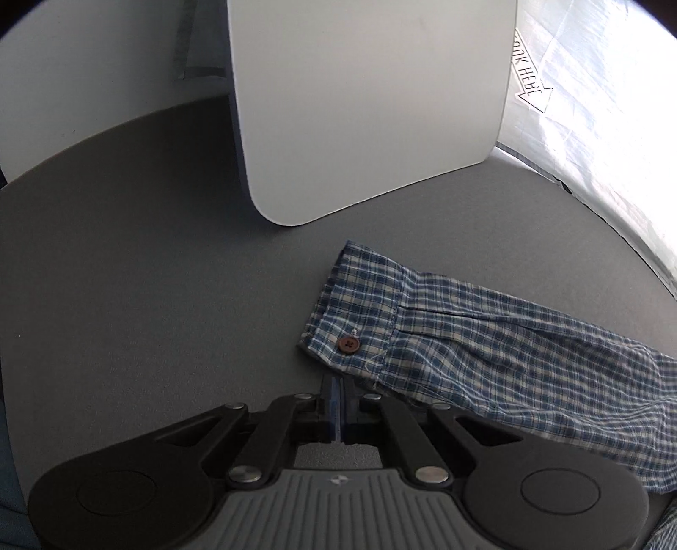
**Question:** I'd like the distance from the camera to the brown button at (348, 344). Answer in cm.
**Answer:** about 19 cm

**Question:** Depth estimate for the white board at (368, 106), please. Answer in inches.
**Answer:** about 8 in

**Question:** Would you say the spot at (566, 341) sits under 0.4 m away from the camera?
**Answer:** yep

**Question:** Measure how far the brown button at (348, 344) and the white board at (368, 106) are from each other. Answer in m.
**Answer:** about 0.18 m

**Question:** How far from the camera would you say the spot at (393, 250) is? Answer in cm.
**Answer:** about 24 cm

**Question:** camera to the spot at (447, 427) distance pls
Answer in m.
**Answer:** about 0.08 m

